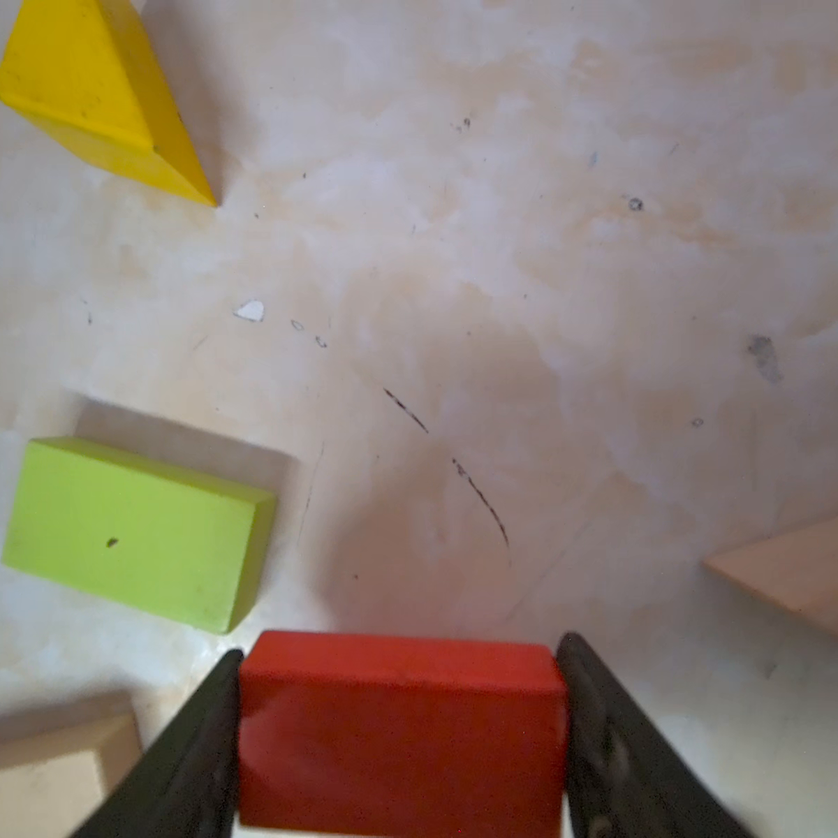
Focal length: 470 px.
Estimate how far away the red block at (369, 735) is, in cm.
8.1
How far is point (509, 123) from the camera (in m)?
0.12
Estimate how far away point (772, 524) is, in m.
0.11
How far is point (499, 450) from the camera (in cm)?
12.0
